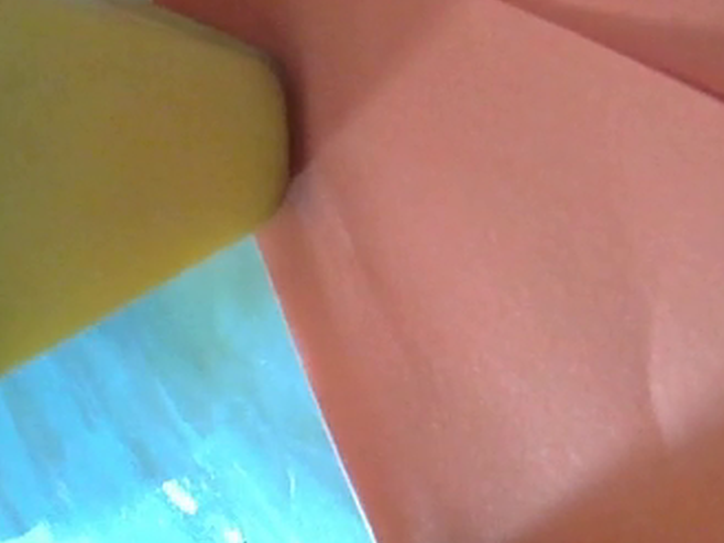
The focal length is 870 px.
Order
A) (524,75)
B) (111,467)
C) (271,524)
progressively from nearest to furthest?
(524,75) → (271,524) → (111,467)

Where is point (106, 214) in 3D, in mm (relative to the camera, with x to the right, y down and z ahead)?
(-21, -5, 72)

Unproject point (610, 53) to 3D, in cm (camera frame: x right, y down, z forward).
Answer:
(1.7, -1.5, 6.0)

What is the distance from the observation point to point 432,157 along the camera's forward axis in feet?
0.244

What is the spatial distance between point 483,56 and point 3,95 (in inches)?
1.41

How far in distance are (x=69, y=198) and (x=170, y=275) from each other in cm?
1.2

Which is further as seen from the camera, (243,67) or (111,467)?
(111,467)

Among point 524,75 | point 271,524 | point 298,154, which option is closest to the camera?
point 524,75

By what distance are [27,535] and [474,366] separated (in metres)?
0.148

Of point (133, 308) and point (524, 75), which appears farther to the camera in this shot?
point (133, 308)

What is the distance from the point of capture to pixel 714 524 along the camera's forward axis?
6.2cm

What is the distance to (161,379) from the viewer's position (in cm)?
12.2

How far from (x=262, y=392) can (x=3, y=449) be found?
0.350ft

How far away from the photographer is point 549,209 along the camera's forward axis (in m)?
0.067

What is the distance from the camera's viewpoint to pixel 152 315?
0.393ft

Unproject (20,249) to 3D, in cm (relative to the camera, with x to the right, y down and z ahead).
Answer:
(-2.6, -0.2, 6.7)

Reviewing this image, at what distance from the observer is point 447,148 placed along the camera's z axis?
73mm

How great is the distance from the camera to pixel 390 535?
9.1 centimetres

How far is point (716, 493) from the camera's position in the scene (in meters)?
0.061

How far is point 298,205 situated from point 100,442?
0.076m

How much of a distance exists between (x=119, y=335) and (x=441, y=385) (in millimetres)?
65

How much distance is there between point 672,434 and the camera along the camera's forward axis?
63 mm

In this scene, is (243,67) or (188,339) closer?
(243,67)
